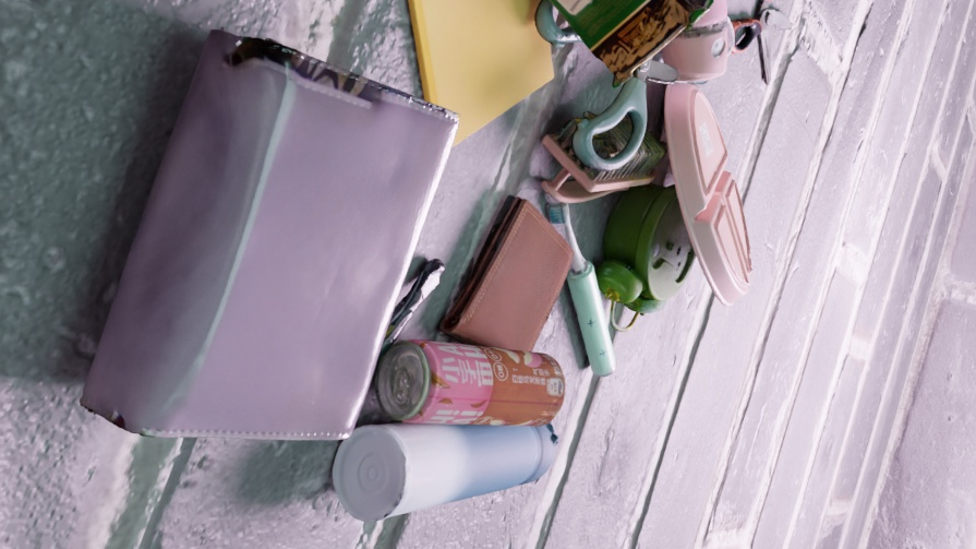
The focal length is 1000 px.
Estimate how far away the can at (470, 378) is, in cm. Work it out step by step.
Edge pixels: (376, 380), (565, 388)
Actual span parallel to the image plane ~ 14.1 cm
Span in pixels = sqrt((565 - 376)**2 + (388 - 380)**2) = 189 px
Distance from the camera = focal length * actual span / span in pixels = 1000 * 14.1 / 189 = 74.6 cm
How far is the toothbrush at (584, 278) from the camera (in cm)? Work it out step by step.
Edge pixels: (560, 202), (607, 376)
Actual span parallel to the image plane ~ 16.6 cm
Span in pixels = sqrt((607 - 560)**2 + (376 - 202)**2) = 180 px
Distance from the camera = focal length * actual span / span in pixels = 1000 * 16.6 / 180 = 92.2 cm
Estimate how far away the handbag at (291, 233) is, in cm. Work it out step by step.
Edge pixels: (286, 46), (151, 436)
Actual span parallel to the image plane ~ 22.0 cm
Span in pixels = sqrt((286 - 151)**2 + (436 - 46)**2) = 413 px
Distance from the camera = focal length * actual span / span in pixels = 1000 * 22.0 / 413 = 53.3 cm
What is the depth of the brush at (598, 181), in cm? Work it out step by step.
Edge pixels: (540, 183), (666, 150)
Actual span parallel to the image plane ~ 11.4 cm
Span in pixels = sqrt((666 - 540)**2 + (183 - 150)**2) = 130 px
Distance from the camera = focal length * actual span / span in pixels = 1000 * 11.4 / 130 = 87.7 cm
